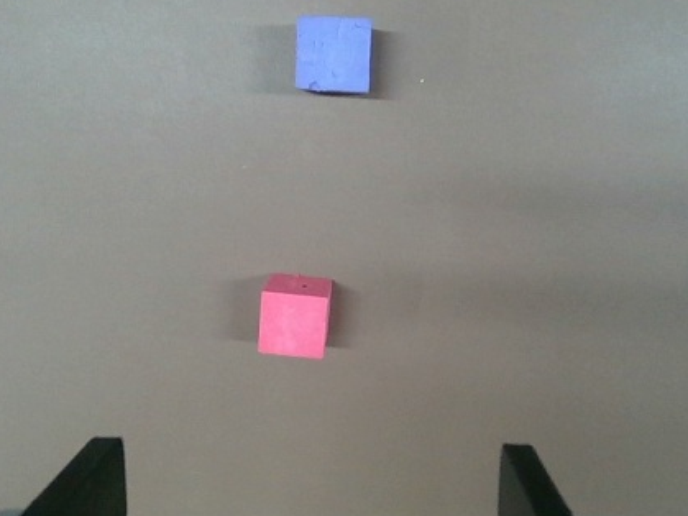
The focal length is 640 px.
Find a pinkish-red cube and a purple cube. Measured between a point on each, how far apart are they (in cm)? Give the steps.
Pinkish-red cube: pixel (294, 301), depth ≈ 57.1 cm
Purple cube: pixel (332, 43), depth ≈ 52.3 cm
Gap across the image ≈ 22.0 cm
Depth gap = 57.1 - 52.3 = 4.8 cm
Distance = sqrt(gap across the image^2 + depth gap^2) = sqrt(22.0^2 + 4.8^2) = 22.5 cm
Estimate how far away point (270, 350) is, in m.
0.582
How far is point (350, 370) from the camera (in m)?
0.646
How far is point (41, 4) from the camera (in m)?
0.579
